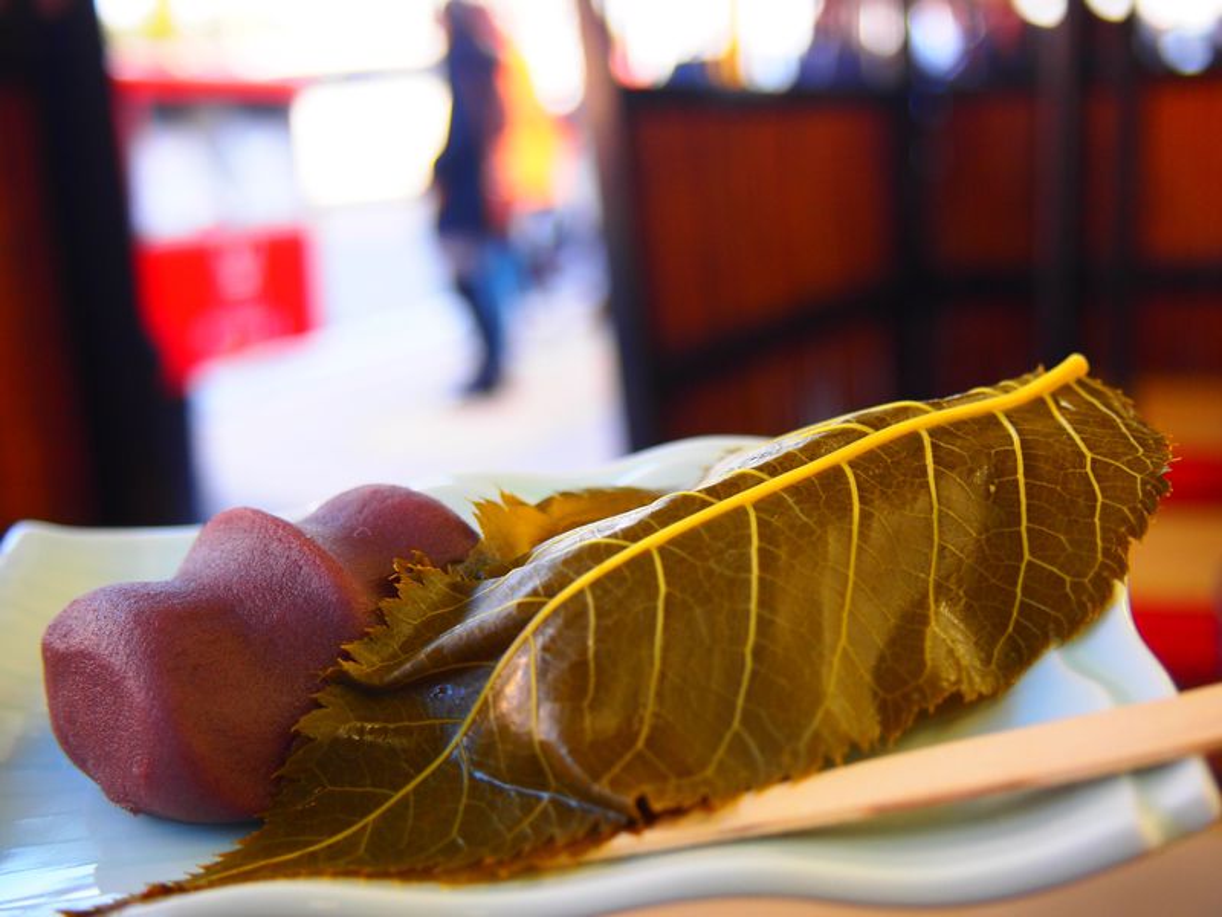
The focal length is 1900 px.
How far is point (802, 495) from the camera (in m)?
0.209
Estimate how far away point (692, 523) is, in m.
0.205
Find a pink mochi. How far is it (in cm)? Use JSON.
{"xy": [226, 650], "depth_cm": 20.6}
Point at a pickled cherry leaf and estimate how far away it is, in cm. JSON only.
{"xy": [720, 633], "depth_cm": 19.6}
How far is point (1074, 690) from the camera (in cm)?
19.7
